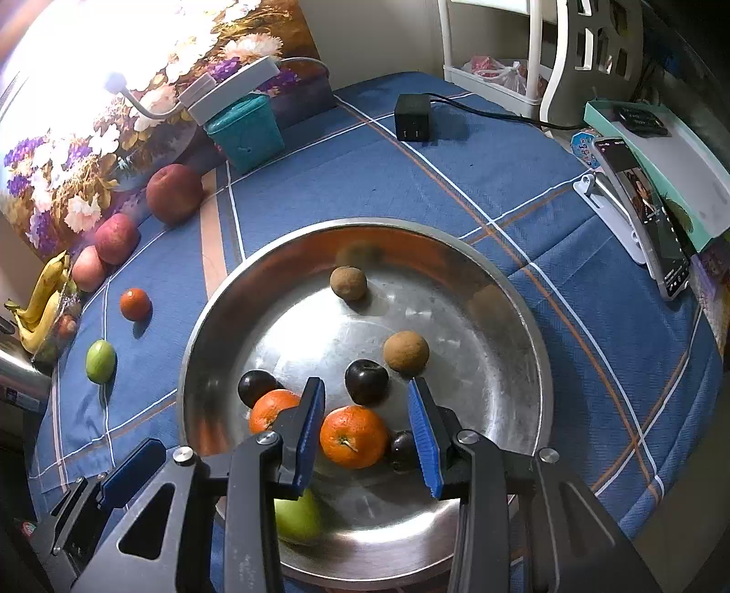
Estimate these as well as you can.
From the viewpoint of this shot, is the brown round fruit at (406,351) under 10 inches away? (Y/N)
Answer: Y.
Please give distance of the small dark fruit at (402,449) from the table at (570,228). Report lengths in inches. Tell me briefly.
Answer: Roughly 8.9 inches in a straight line.
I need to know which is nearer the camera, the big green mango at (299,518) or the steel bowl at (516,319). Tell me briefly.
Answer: The closer one is the big green mango.
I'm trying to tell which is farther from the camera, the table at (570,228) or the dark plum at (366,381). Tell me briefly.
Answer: The table lies farther out.
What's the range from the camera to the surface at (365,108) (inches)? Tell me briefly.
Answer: About 12.5 inches.
